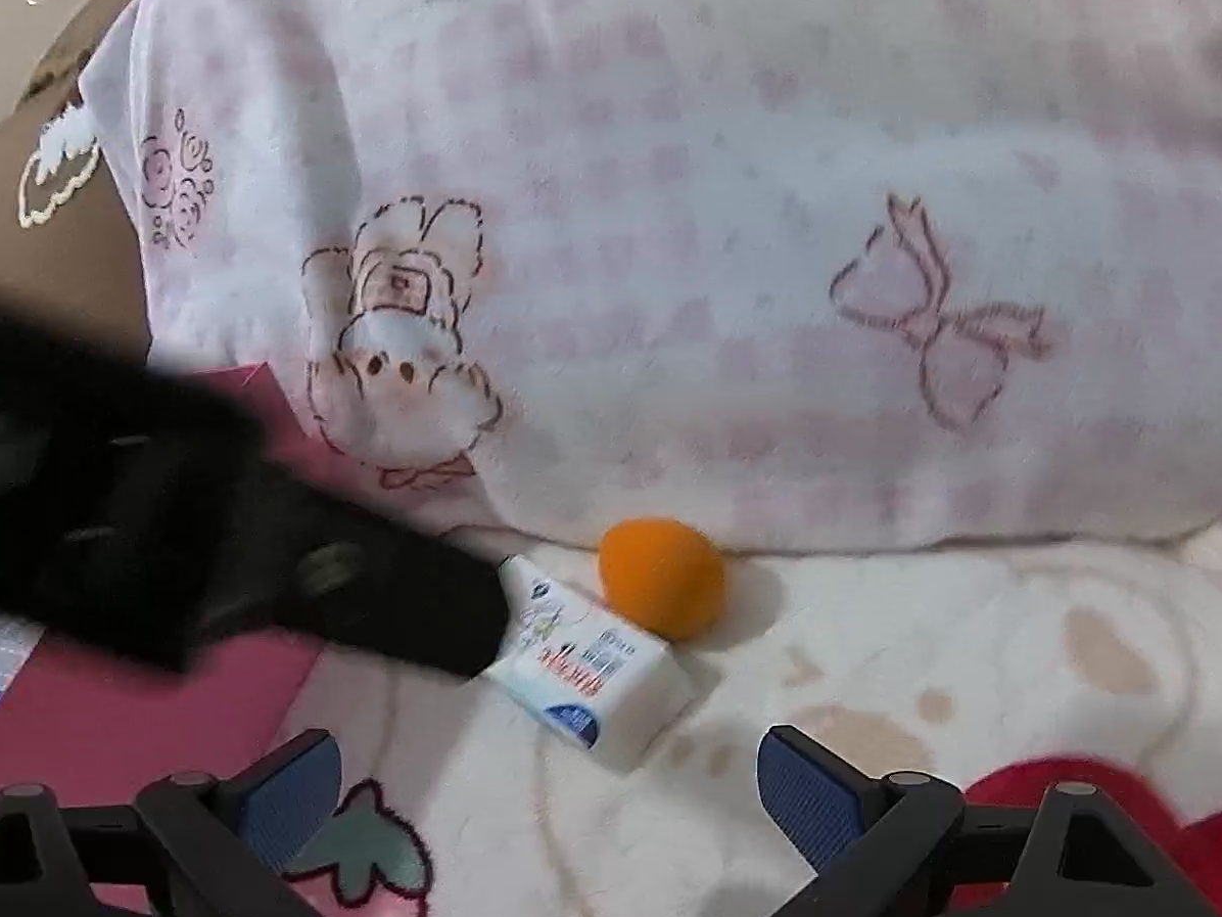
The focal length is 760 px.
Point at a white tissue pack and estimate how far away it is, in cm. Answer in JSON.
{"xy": [589, 677], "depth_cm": 23.6}
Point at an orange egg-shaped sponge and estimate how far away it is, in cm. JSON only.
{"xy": [660, 585], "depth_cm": 24.5}
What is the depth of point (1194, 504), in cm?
19.3
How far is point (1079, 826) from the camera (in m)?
0.075
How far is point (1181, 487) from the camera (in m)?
0.191
